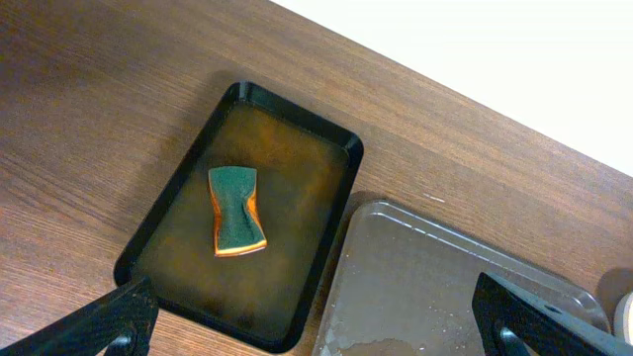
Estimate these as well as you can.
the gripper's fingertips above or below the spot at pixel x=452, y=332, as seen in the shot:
above
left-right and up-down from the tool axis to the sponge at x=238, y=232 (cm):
8.4 to the left, 13.2 down
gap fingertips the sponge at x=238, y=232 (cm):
26.4
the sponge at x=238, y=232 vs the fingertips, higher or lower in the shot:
higher
